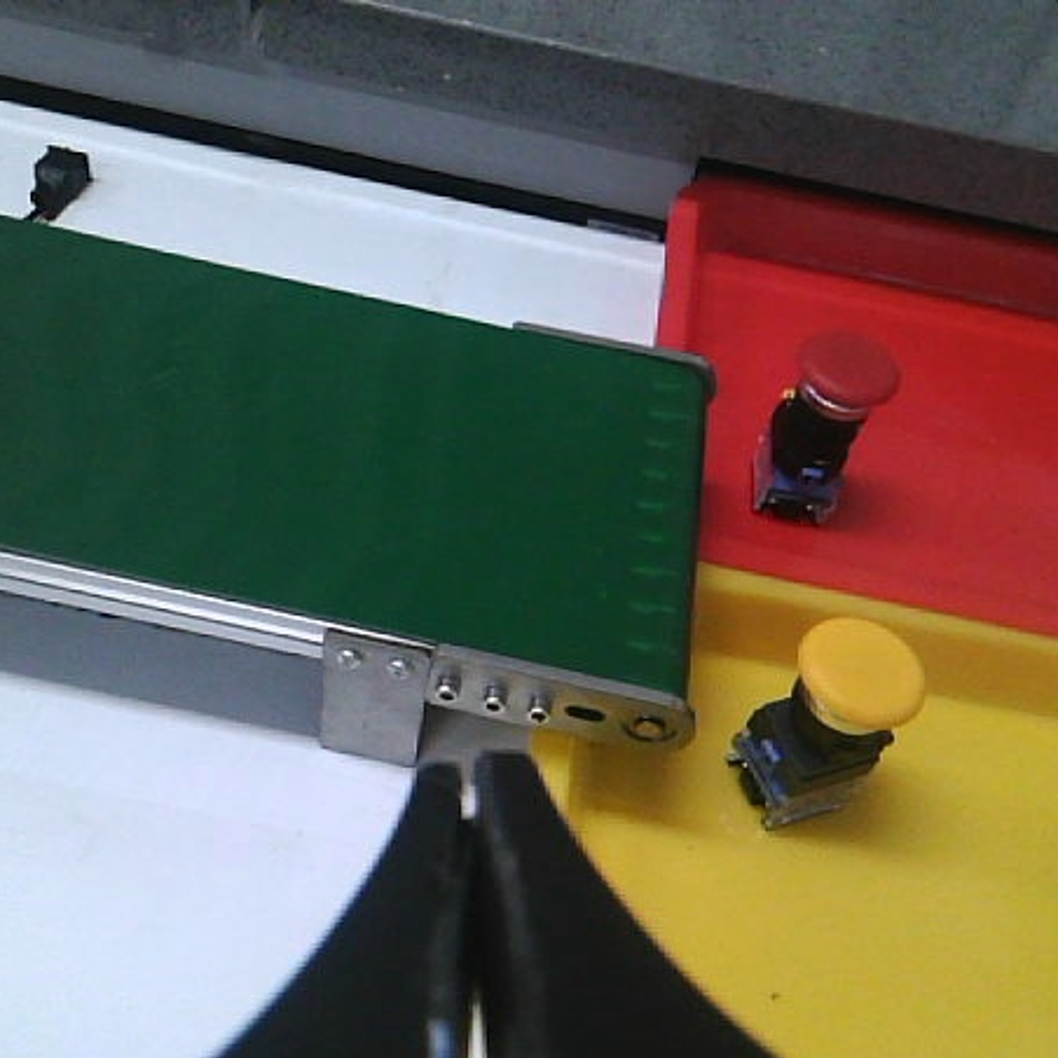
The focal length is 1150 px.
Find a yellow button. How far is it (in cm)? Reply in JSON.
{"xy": [862, 677], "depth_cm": 34.0}
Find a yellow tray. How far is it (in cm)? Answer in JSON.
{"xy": [986, 942], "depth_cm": 37.1}
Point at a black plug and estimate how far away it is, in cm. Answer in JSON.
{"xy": [62, 174], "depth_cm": 56.3}
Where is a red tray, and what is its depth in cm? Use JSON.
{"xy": [1033, 490], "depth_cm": 50.5}
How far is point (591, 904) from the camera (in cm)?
8.6
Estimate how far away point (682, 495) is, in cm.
38.9
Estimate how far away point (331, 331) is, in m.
0.42
